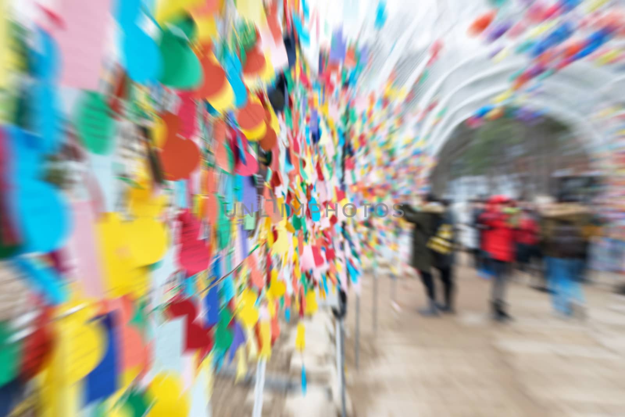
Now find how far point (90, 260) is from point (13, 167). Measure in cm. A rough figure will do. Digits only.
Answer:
19
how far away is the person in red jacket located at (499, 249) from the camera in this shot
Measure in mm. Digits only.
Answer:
4196
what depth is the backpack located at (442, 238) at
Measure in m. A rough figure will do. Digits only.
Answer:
3.85
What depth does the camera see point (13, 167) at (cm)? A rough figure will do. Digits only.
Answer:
55
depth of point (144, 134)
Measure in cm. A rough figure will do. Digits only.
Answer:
69
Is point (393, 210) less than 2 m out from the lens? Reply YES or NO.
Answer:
NO.
